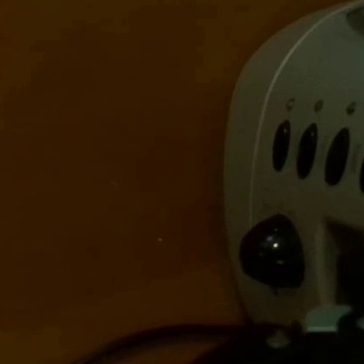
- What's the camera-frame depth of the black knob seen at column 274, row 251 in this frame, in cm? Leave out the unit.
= 20.5
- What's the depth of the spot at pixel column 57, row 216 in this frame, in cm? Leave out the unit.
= 25.2
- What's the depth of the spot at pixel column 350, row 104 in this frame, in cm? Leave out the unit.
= 18.3
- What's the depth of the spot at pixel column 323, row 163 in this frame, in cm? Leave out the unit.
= 19.0
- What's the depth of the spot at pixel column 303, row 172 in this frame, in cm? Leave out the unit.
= 19.7
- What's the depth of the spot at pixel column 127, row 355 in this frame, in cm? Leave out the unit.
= 27.5
